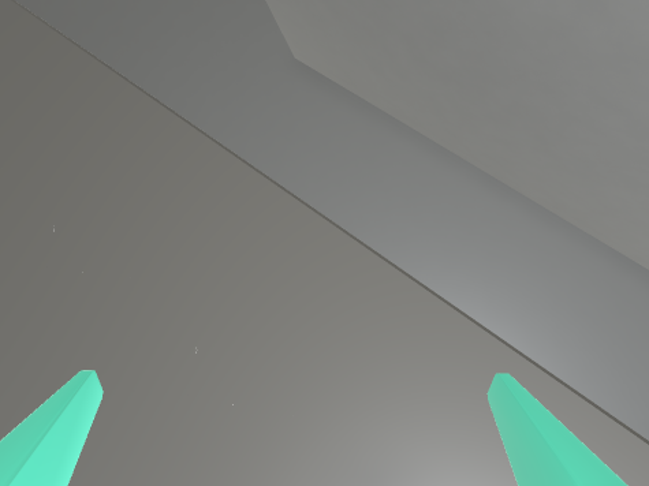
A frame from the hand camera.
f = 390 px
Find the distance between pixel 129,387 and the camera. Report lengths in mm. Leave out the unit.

313

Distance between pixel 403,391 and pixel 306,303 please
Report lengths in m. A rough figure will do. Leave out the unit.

0.09

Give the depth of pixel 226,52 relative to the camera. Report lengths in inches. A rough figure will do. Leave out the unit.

51

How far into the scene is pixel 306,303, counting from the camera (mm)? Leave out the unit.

290

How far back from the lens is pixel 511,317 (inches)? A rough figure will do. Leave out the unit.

43

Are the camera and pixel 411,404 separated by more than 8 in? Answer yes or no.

yes

